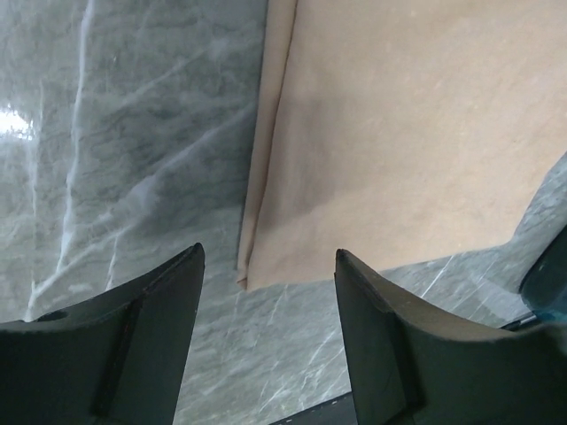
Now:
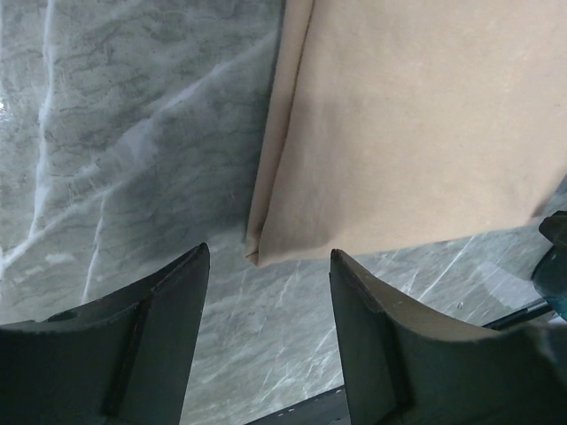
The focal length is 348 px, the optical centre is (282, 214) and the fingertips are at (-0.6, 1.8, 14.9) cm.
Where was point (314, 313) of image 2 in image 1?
[305, 330]
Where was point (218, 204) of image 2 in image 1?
[212, 238]
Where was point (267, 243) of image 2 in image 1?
[257, 265]
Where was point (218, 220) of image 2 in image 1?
[212, 252]
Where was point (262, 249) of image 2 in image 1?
[251, 274]
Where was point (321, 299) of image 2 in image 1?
[310, 317]
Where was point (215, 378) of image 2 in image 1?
[215, 390]
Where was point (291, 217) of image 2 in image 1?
[278, 235]
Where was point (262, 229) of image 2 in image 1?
[251, 254]
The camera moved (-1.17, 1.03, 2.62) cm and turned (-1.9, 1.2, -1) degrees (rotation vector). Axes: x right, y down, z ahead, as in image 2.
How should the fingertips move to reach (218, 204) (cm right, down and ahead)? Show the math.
In image 1: (212, 238)
Lens distortion: small
Corrected for the turn = (212, 238) rotated by (1.9, -1.2, 1) degrees = (204, 225)
Disparity in y = 225 − 204 = 21 px
Pixels from centre = 225 − 214 = 11 px
Depth = (focal length × move down − pixels from centre × move ahead) / disparity = (348 × 1.03 − 11 × 2.62) / 21 = (358.44 − 28.82) / 21 = 329.62 / 21 = 15.7 cm
Right of the camera = (x − centre x) × depth / focal length = (218 − 282) × 15.7 / 348 = -2.9 cm
Down from the camera = (y − centre y) × depth / focal length = (204 − 214) × 15.7 / 348 = -0.5 cm
Offset = (right, down, depth) − fingertips = (-2.9, -0.5, 15.7) − (-0.6, 1.8, 14.9) = (-2.3, -2.3, 0.8) cm
Is that point where the fingertips would close? no
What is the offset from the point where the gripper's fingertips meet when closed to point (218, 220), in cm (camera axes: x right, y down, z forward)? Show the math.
In image 1: (212, 252)
Lens distortion: small
Corrected for the turn = (212, 252) rotated by (1.9, -1.2, 1) degrees = (204, 239)
Disparity in y = 239 − 220 = 19 px
Pixels from centre = 239 − 214 = 25 px
Depth = (focal length × move down − pixels from centre × move ahead) / disparity = (348 × 1.03 − 25 × 2.62) / 19 = (358.44 − 65.5) / 19 = 292.94 / 19 = 15.4 cm
Right of the camera = (x − centre x) × depth / focal length = (218 − 282) × 15.4 / 348 = -2.8 cm
Down from the camera = (y − centre y) × depth / focal length = (220 − 214) × 15.4 / 348 = 0.3 cm
Offset = (right, down, depth) − fingertips = (-2.8, 0.3, 15.4) − (-0.6, 1.8, 14.9) = (-2.2, -1.5, 0.5) cm
Is that point where the fingertips would close? maybe
